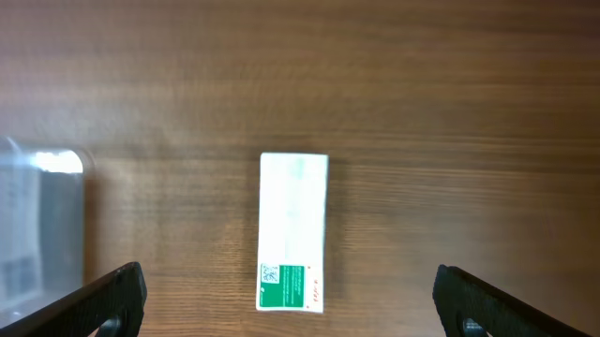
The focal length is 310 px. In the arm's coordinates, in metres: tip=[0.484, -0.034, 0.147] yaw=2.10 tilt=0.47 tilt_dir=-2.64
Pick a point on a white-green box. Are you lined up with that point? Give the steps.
White-green box: pixel (291, 280)
Where the gripper would land: (295, 219)
Error right in the picture ≈ -0.003 m
Error up in the picture ≈ -0.045 m
Picture right, in the arm's axes = (cos(yaw), sin(yaw)) = (cos(2.10), sin(2.10)) = (-0.505, 0.863)
Picture up, in the arm's axes = (-sin(yaw), cos(yaw)) = (-0.863, -0.505)
Move = error right × picture right + error up × picture up = -0.003 × (-0.505, 0.863) + (-0.045) × (-0.863, -0.505) = (0.040, 0.020) m
New position = tip + move = (0.484, -0.034) + (0.040, 0.020) = (0.524, -0.014) m
Length of the move = √(0.040² + 0.020²) = 0.045 m
Lined up (within 0.02 m)? 0.045 ≥ 0.02, so no
